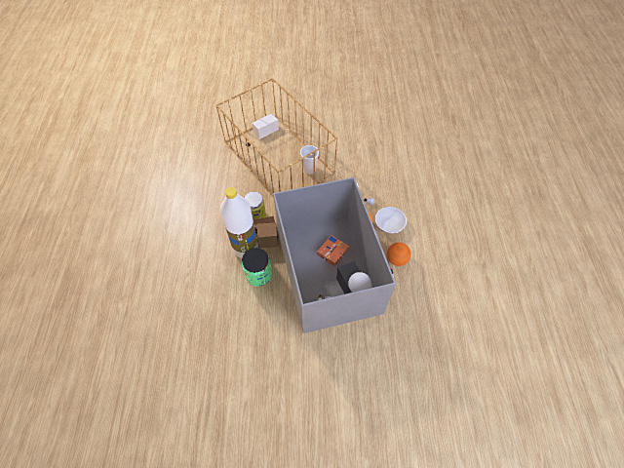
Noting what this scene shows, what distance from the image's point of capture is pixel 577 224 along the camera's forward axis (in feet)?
4.86

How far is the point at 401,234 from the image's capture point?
145.7cm

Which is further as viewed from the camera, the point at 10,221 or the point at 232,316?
the point at 10,221

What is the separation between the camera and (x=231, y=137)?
1689mm

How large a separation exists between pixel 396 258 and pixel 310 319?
1.174 feet

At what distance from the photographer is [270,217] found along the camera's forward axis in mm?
1444

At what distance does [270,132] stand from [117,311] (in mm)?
889

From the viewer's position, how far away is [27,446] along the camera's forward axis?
110.6 centimetres

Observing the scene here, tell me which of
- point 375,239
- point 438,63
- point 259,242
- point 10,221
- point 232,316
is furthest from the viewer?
point 438,63

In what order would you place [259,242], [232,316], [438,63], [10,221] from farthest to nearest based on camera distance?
[438,63] → [10,221] → [259,242] → [232,316]

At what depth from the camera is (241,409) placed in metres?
1.15

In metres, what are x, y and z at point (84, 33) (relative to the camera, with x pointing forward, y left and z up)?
(2.074, 1.135, 0.998)

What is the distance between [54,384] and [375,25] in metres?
2.05

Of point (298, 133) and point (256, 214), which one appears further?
point (298, 133)

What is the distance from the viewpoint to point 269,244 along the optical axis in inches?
55.50

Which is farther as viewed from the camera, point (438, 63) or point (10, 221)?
point (438, 63)

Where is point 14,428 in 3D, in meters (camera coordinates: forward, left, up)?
(1.128, 0.807, -0.527)

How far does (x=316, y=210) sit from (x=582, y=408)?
0.96 meters

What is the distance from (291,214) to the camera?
1390 millimetres

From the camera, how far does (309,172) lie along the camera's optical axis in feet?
5.20

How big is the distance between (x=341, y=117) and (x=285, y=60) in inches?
17.95

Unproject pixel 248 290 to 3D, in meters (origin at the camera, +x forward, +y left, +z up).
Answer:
(1.344, 0.206, -0.181)

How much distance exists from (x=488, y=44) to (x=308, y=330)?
1.69 metres
